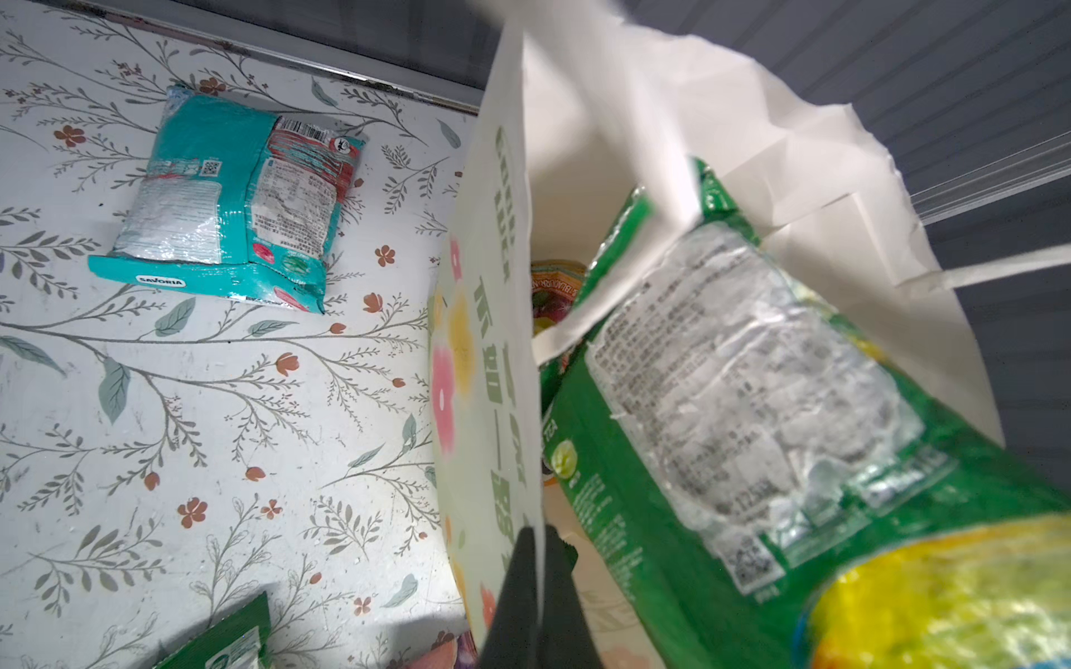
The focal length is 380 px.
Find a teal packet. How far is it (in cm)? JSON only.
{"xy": [231, 198], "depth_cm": 24.9}
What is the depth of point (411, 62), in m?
0.37
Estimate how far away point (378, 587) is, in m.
0.28
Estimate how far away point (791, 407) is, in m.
0.08
